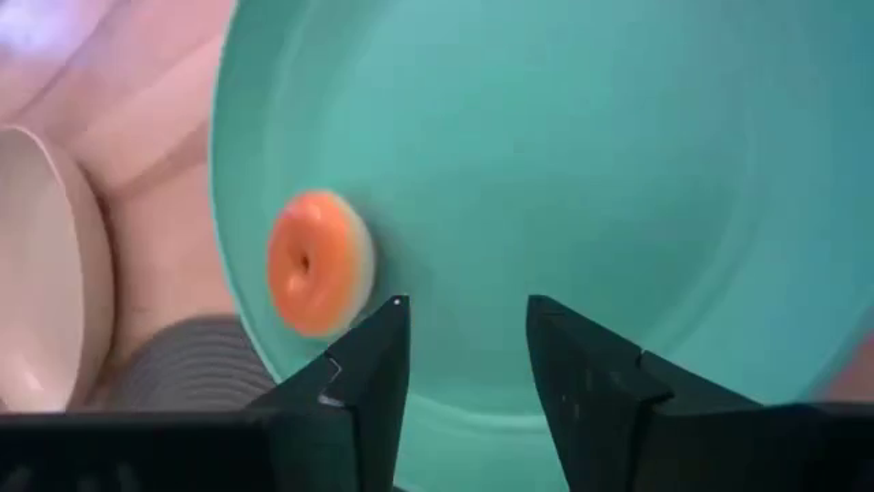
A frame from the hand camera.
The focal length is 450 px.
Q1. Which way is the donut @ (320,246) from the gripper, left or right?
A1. left

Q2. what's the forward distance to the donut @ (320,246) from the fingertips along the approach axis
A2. about 3.8 cm

